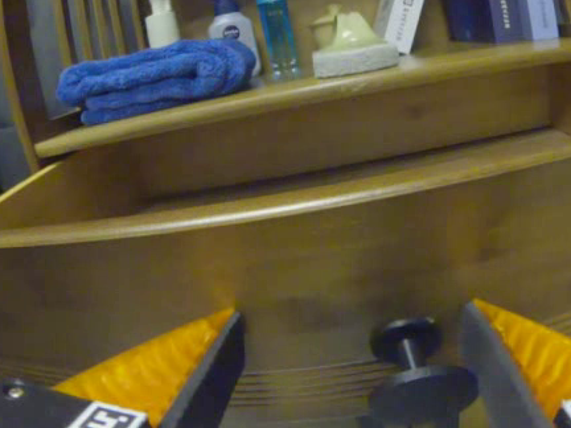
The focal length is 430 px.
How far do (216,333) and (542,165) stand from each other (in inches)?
4.95

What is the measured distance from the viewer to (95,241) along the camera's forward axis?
0.151 meters

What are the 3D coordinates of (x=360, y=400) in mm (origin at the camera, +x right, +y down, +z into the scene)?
(29, 97, 175)

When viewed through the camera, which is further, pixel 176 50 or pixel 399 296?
pixel 176 50

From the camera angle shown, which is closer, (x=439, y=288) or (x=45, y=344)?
(x=439, y=288)

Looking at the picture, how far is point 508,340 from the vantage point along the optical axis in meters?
0.116

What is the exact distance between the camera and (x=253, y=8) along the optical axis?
23.08 inches

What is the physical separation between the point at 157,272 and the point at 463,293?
11.1 cm

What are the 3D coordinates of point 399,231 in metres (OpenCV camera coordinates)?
(0.037, 0.007, 0.138)

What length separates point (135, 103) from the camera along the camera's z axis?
1.211 feet

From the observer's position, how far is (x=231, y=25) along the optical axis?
53.7 cm

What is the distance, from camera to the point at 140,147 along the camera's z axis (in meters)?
0.468

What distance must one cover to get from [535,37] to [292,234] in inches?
16.06

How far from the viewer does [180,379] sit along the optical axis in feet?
0.358

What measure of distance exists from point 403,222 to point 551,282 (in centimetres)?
7.1

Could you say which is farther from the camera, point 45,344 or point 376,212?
point 45,344

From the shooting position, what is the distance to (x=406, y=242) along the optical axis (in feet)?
0.459
